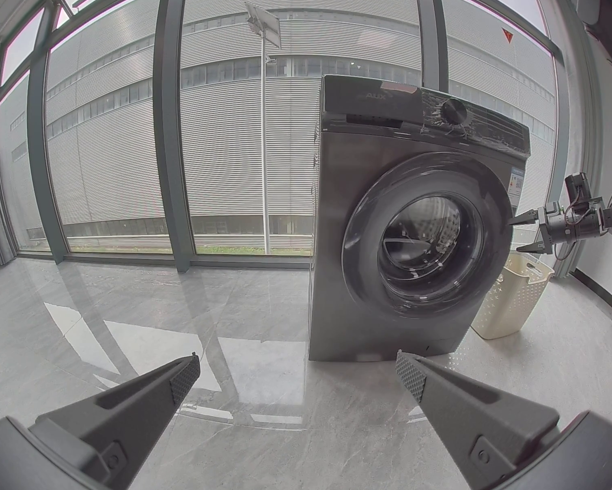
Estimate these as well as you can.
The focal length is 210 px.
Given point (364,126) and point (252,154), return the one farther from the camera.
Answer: point (252,154)
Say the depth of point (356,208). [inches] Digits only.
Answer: 17.9
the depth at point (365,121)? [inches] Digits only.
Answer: 15.2
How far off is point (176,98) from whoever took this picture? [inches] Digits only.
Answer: 36.3
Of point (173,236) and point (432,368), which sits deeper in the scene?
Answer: point (173,236)
